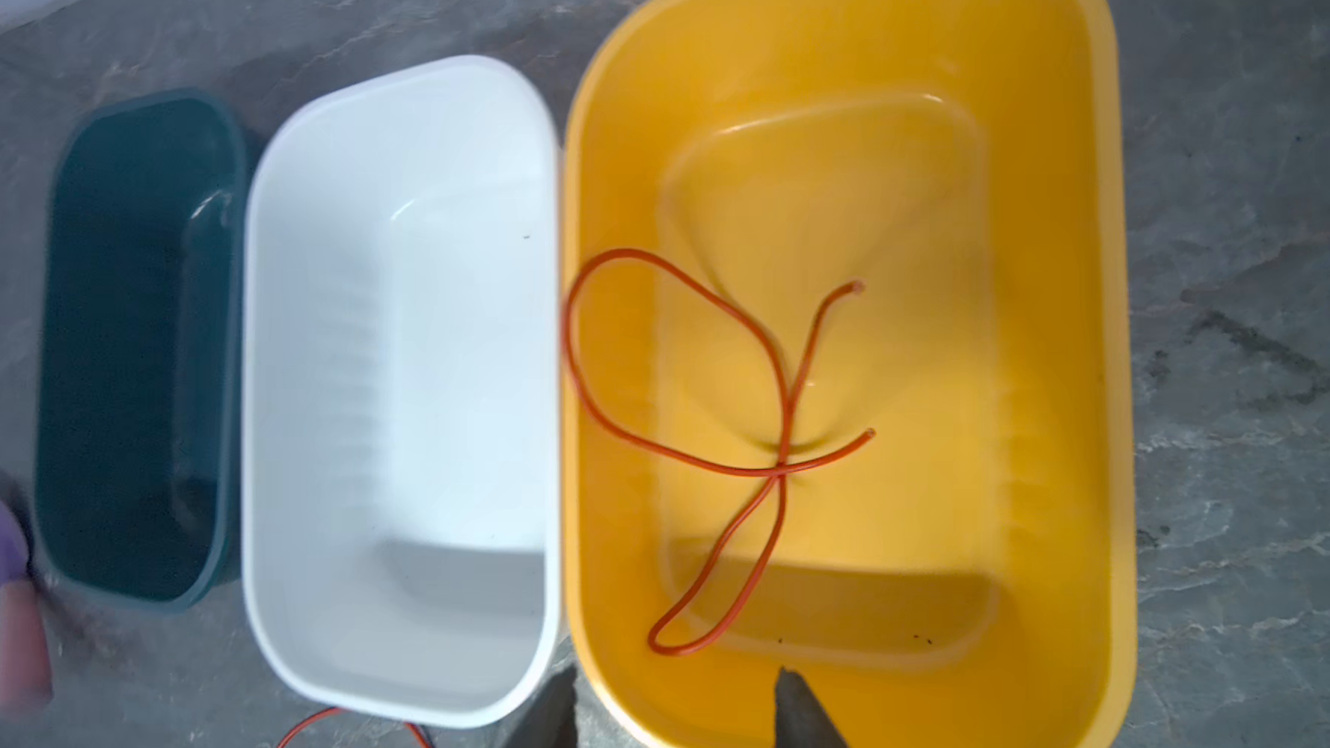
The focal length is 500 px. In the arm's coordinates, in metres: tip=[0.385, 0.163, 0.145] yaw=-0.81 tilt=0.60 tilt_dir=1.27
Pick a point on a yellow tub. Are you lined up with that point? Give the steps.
Yellow tub: pixel (812, 136)
Where the gripper would land if it went straight down: (764, 554)
Offset right in the picture ≈ 0.023 m
Offset up in the picture ≈ 0.167 m
Picture right, in the arm's axes = (cos(yaw), sin(yaw)) = (cos(-0.81), sin(-0.81)) = (0.689, -0.724)
Picture up, in the arm's axes = (-sin(yaw), cos(yaw)) = (0.724, 0.689)
Move = offset right × picture right + offset up × picture up = 0.023 × (0.689, -0.724) + 0.167 × (0.724, 0.689) = (0.137, 0.098) m
Target = tip + move = (0.385, 0.163) + (0.137, 0.098) = (0.522, 0.261) m
Distance to move = √(0.137² + 0.098²) = 0.168 m
Lined up (within 0.02 m)? 0.168 ≥ 0.02, so no
